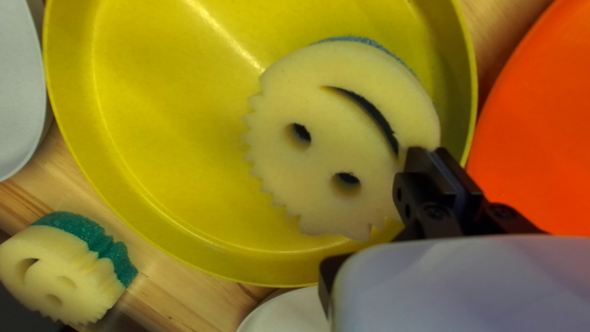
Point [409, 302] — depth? Its depth is about 6.6 cm.
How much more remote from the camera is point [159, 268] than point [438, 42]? It's 13.2 cm deeper.
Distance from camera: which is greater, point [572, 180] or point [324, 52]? Looks like point [572, 180].
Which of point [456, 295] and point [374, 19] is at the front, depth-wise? It's point [456, 295].
